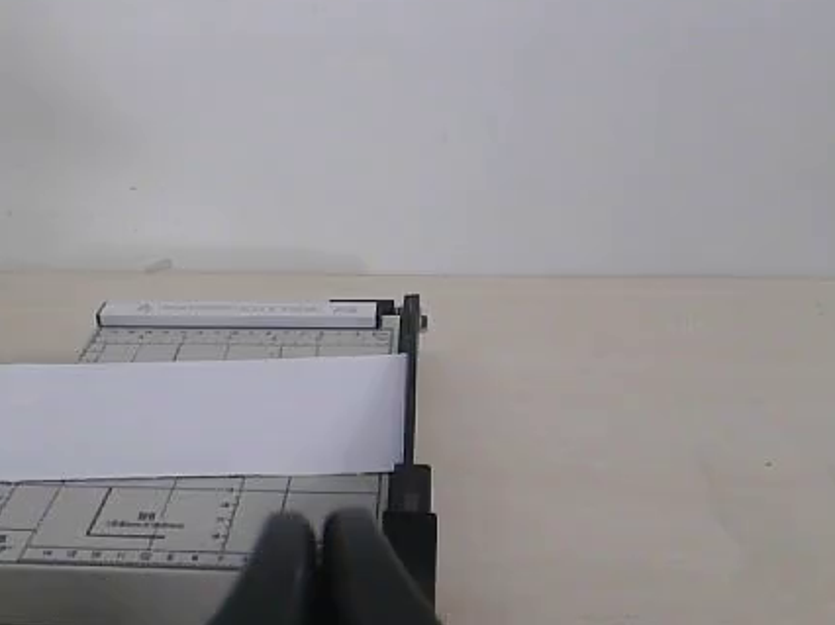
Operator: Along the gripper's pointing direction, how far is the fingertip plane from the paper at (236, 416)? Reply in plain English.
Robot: Projected onto the approach axis, the distance from the fingertips to the paper at (236, 416) comes to 323 millimetres.
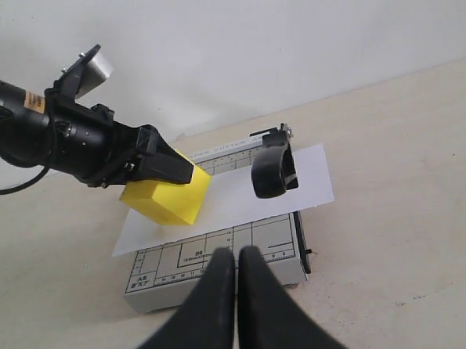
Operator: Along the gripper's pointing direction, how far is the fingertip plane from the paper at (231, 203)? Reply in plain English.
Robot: Projected onto the approach axis, the distance from the fingertips to the paper at (231, 203) comes to 294 millimetres.
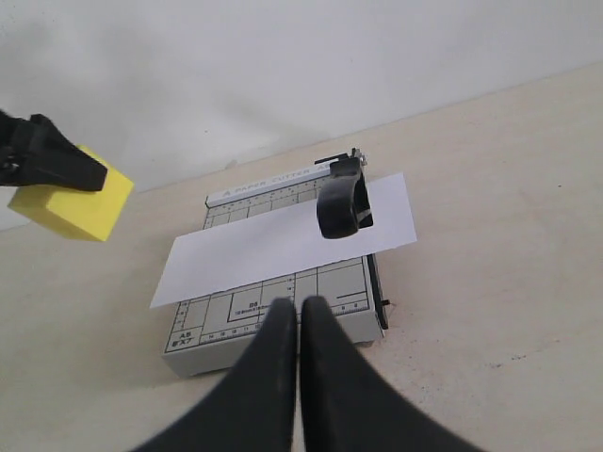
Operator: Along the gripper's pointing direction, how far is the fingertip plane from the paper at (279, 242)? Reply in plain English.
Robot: Projected onto the approach axis, the distance from the fingertips to the paper at (279, 242) comes to 304 millimetres.
